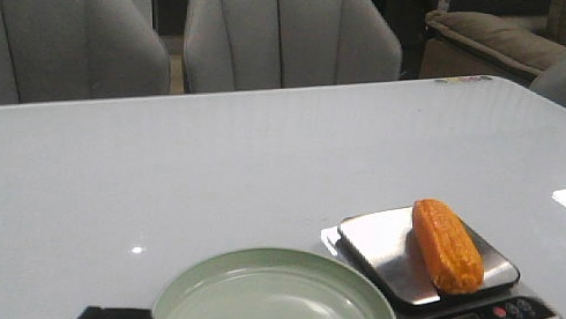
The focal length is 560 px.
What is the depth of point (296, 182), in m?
0.71
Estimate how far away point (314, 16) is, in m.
1.24
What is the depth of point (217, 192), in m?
0.67
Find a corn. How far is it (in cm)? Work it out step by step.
Pixel: (453, 261)
Opposite edges: (423, 254), (469, 238)
Apparent span = √((469 − 423)² + (254 − 238)²) = 49 px
Actual span ≈ 4.4 cm
Distance = focal length × actual span / apparent span = 560 × 4.4 / 49 = 50.3 cm
